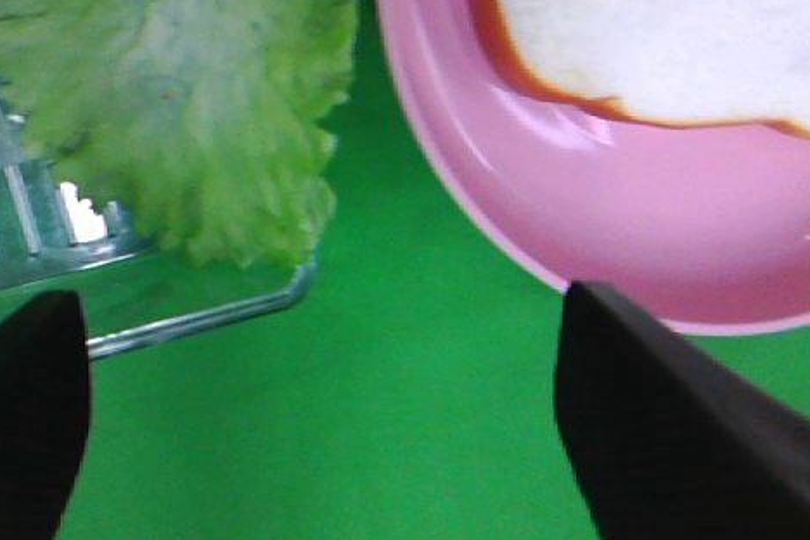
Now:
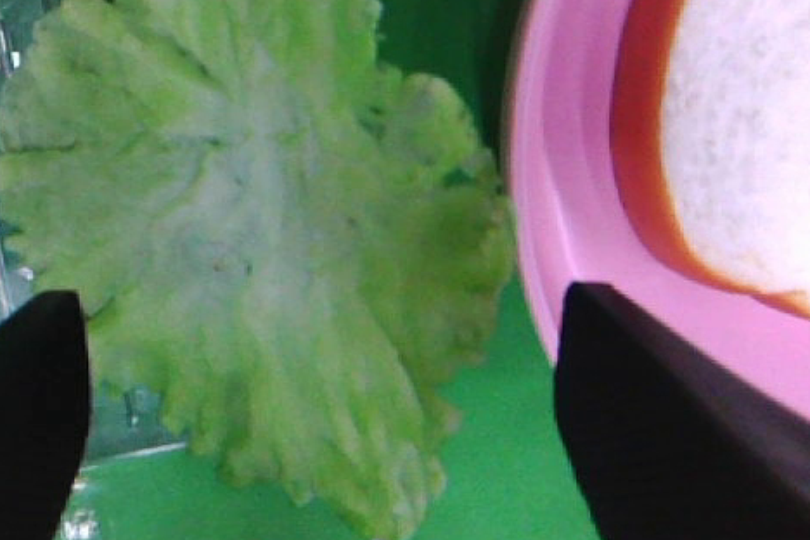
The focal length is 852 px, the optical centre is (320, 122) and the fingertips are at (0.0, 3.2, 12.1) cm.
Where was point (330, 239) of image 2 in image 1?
[241, 44]
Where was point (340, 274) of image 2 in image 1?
[250, 68]
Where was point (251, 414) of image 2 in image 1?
[203, 210]
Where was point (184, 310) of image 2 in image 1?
[143, 135]
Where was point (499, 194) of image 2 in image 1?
out of view
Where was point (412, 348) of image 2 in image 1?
[301, 102]
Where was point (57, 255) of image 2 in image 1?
[41, 100]
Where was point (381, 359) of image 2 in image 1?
[283, 120]
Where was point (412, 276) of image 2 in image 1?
[296, 51]
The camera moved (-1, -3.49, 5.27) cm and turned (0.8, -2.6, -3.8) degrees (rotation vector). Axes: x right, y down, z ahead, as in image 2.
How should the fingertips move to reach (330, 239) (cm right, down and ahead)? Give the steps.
Same point in image 1: (241, 44)
Lens distortion: small
With the camera's turn undone = (241, 44) rotated by (-0.8, 2.6, 3.8) degrees = (285, 52)
Parallax in y = 52 - 239 = -187 px
Pixels from centre = 52 - 122 = -70 px
Depth = (focal length × move down - pixels from centre × move ahead) / parallax = (852 × (-3.49) - (-70) × 5.27) / (-187) = (-2973.48 - (-368.9)) / (-187) = -2604.58 / (-187) = 13.9 cm
Right of the camera = (x - centre x) × depth / focal length = (330 - 320) × 13.9 / 852 = 0.2 cm
Down from the camera = (y - centre y) × depth / focal length = (239 - 122) × 13.9 / 852 = 1.9 cm
From the fingertips = (right, down, depth) - fingertips = (0.2, 1.9, 13.9) - (0.0, 3.2, 12.1) = (0.2, -1.3, 1.8) cm
Between the fingers? no
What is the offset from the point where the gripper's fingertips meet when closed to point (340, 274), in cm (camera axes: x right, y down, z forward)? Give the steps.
Same point in image 1: (250, 68)
Lens distortion: small
With the camera's turn undone = (250, 68) rotated by (-0.8, 2.6, 3.8) degrees = (292, 77)
Parallax in y = 77 - 274 = -197 px
Pixels from centre = 77 - 122 = -45 px
Depth = (focal length × move down - pixels from centre × move ahead) / parallax = (852 × (-3.49) - (-45) × 5.27) / (-197) = (-2973.48 - (-237.15)) / (-197) = -2736.33 / (-197) = 13.9 cm
Right of the camera = (x - centre x) × depth / focal length = (340 - 320) × 13.9 / 852 = 0.3 cm
Down from the camera = (y - centre y) × depth / focal length = (274 - 122) × 13.9 / 852 = 2.5 cm
From the fingertips = (right, down, depth) - fingertips = (0.3, 2.5, 13.9) - (0.0, 3.2, 12.1) = (0.3, -0.7, 1.8) cm
Between the fingers? no
